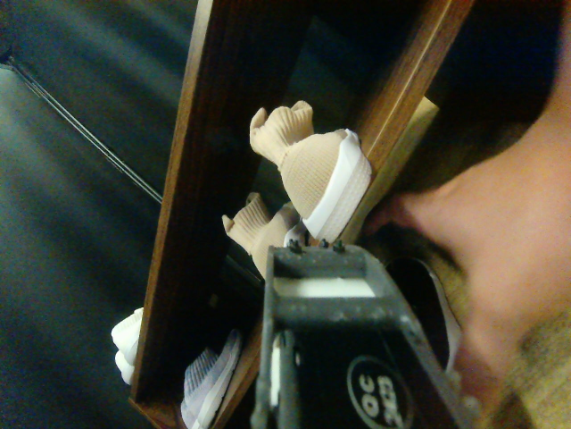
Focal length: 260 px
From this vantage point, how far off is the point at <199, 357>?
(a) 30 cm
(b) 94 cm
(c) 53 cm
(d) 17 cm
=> (a) 30 cm
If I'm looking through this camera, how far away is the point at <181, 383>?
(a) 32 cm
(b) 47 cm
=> (a) 32 cm
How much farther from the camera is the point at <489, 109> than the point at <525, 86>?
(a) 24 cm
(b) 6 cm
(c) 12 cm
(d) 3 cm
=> (b) 6 cm
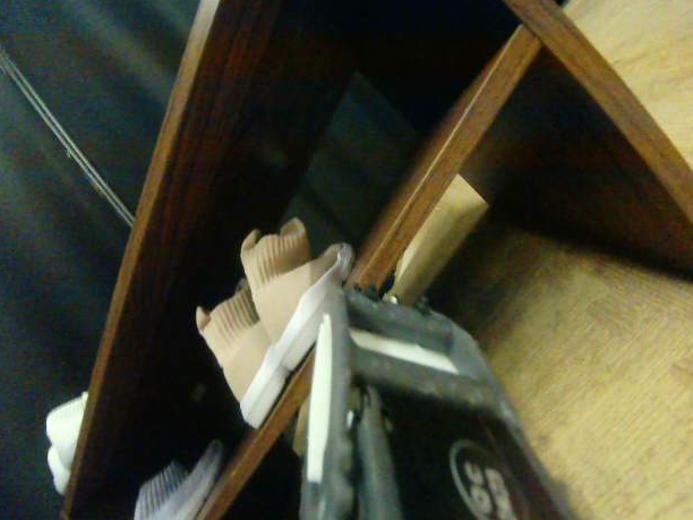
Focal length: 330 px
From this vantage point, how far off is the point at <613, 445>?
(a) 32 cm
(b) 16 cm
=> (b) 16 cm
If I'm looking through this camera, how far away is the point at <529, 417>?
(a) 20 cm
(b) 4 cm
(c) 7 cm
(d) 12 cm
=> (a) 20 cm
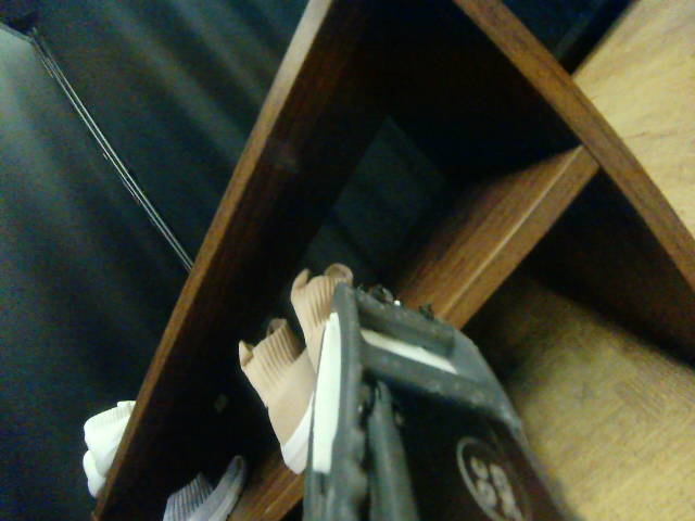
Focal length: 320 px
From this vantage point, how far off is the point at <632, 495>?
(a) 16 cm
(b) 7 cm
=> (a) 16 cm
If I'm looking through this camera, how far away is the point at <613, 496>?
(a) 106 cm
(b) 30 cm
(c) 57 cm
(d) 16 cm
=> (d) 16 cm
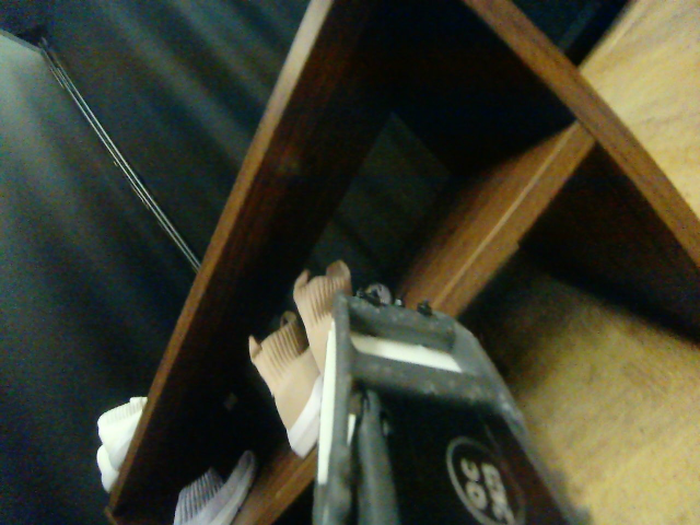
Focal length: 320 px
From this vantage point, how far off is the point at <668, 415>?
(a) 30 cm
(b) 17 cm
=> (b) 17 cm
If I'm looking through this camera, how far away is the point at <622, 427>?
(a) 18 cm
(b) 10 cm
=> (a) 18 cm
